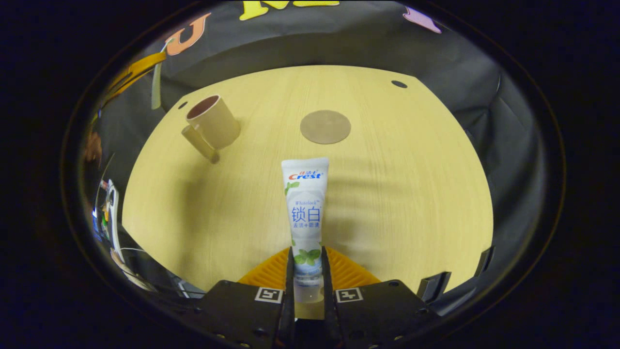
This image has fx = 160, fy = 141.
- So how far away from us is the bench located at (411, 194) in this picture? Use cm.
= 21.2
- Tell me if the surface at (340, 291) is nearer to the camera than 4 centimetres. Write 1 for yes and 0 for no.
= 0
- Would you say the surface at (396, 210) or the surface at (280, 116) is farther from the camera?
= surface at (280, 116)
- depth from camera for the surface at (224, 126)
Use cm.
= 25.1
- How far does the surface at (224, 126) sit from the surface at (280, 116)? Use cm.
= 12.5
